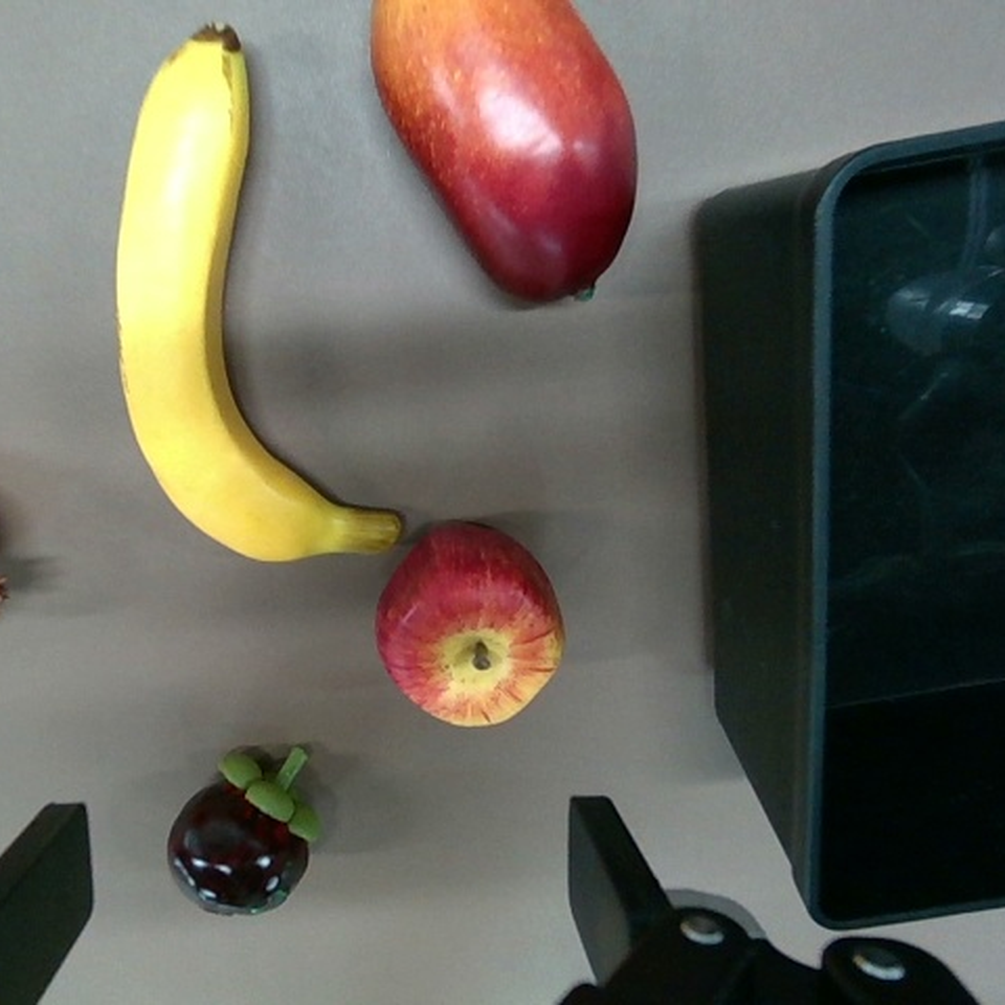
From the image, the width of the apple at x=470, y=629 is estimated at 6.9 cm.
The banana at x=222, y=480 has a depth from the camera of 29.3 cm.
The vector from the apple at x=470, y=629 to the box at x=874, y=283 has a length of 19.2 cm.
